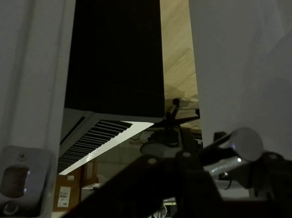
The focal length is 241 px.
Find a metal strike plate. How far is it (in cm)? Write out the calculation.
Position in the image: (22, 182)
Edges: (13, 216), (29, 147)
Span in the image = √((29 − 13)² + (216 − 147)²) = 71 px
True span ≈ 5.6 cm
Distance = focal length × true span ÷ span in the image = 241 × 5.6 ÷ 71 = 19.0 cm
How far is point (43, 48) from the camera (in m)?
0.25
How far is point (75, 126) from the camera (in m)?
0.67
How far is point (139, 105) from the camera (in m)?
0.64
